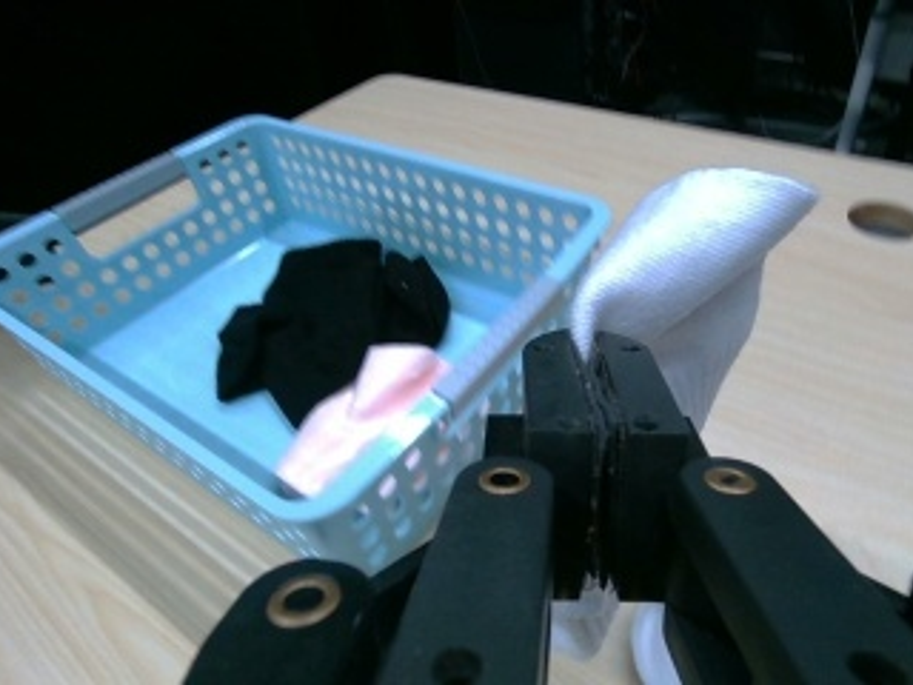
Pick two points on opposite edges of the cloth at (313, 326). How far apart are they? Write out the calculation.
Physical size ~ 13.4 cm
Opposite edges: (219, 382), (423, 263)
Apparent size = sqrt((423 - 219)**2 + (382 - 263)**2) = 236 px
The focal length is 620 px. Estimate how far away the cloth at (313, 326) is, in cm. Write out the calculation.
Distance = focal length * physical size / apparent size = 620 * 13.4 / 236 = 35.2 cm
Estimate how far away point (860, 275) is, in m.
0.385
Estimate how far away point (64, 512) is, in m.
0.304
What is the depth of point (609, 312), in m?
0.115
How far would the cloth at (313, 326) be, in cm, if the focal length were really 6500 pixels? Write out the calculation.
Distance = focal length * physical size / apparent size = 6500 * 13.4 / 236 = 369.1 cm
